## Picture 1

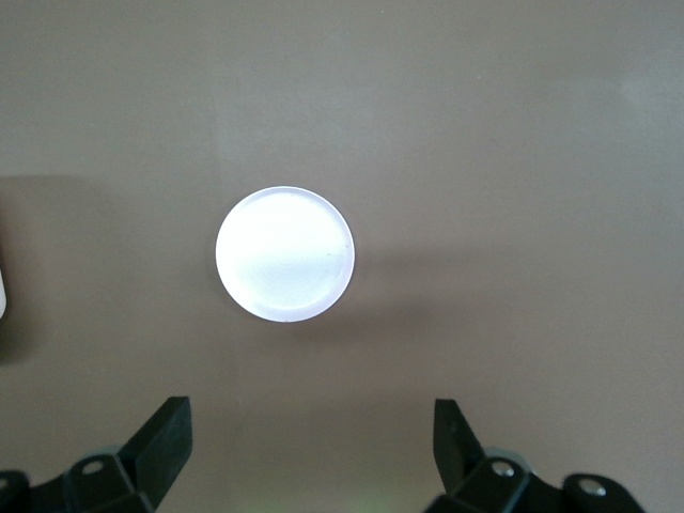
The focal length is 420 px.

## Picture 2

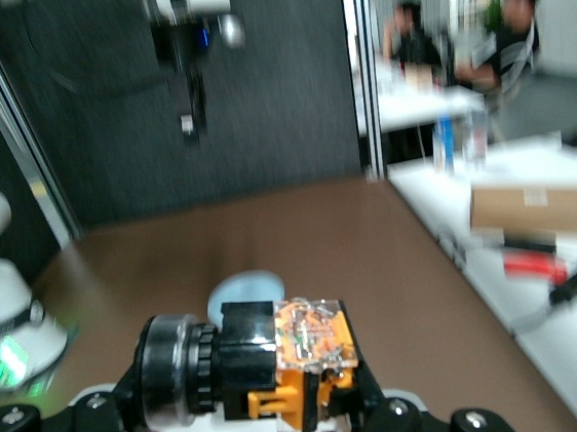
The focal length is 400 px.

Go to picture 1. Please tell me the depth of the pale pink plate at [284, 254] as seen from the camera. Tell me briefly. Maybe 22.4 inches.
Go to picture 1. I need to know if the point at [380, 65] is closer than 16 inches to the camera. No
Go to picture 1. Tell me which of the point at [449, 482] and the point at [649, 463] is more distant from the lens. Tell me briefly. I think the point at [649, 463].
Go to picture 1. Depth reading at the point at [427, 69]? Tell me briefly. About 21.1 inches from the camera.
